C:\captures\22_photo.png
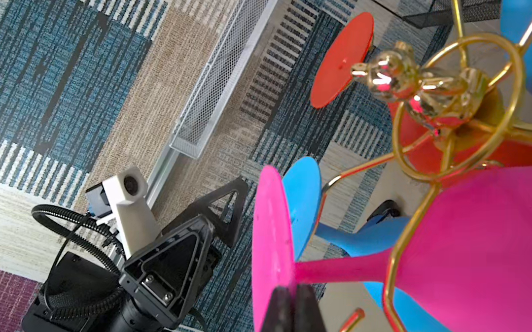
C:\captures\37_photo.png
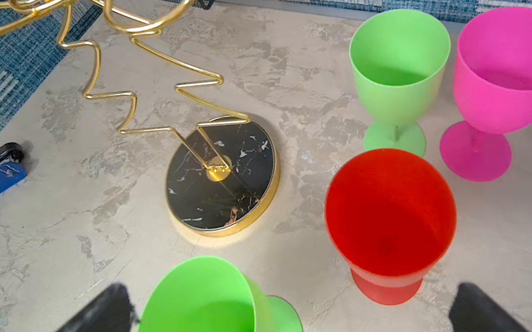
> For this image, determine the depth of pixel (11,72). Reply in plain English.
Somewhere near 69.2 cm.
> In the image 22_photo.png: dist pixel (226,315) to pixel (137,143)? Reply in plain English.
About 39.7 cm, straight-line.
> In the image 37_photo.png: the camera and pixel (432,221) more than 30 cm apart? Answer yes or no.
no
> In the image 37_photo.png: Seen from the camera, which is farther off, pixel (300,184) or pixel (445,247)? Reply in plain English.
Pixel (300,184) is farther.
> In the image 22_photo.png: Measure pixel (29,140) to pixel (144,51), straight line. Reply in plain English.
Roughly 24.1 cm in a straight line.
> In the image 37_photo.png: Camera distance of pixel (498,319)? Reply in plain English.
Its depth is about 7.9 cm.
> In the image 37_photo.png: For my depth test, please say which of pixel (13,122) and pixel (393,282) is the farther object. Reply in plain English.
Pixel (13,122), I'd say.
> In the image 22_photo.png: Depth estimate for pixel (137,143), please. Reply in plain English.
Depth: 64.6 cm.
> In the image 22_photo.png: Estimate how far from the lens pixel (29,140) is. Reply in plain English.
Close to 61.3 cm.
